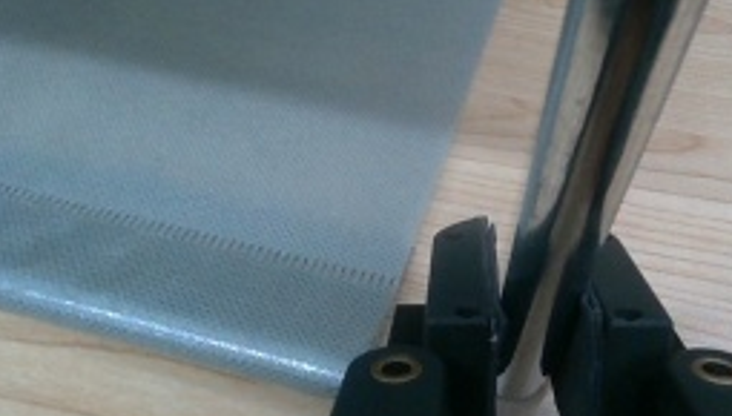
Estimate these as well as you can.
- depth reading for point (472, 32): 19 centimetres
- point (730, 41) distance from lens: 19 centimetres
- point (681, 93) distance from lens: 18 centimetres
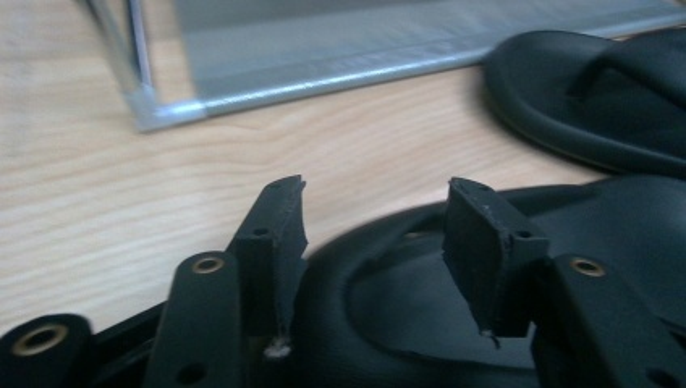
- depth reading for point (589, 160): 20 centimetres
- point (170, 97) distance from lens: 21 centimetres
- point (392, 280) distance from lens: 15 centimetres
